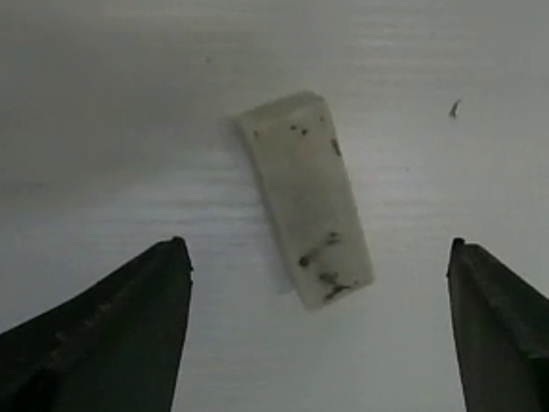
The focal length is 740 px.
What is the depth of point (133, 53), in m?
0.162
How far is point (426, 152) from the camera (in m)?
0.200
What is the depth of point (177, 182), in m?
0.176
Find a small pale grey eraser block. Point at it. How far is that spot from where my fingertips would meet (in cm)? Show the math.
Where the fingertips would meet: at (316, 259), depth ≈ 14.9 cm
Small pale grey eraser block: at (306, 199), depth ≈ 17.9 cm
Ahead = object depth − fingertip depth = 17.9 − 14.9 = 3.0 cm
Right of the fingertips ≈ -0.4 cm
Down from the fingertips ≈ -1.1 cm
Distance = √(ahead² + right² + down²) = √(3.0² + (-0.4)² + (-1.1)²) = 3.2 cm
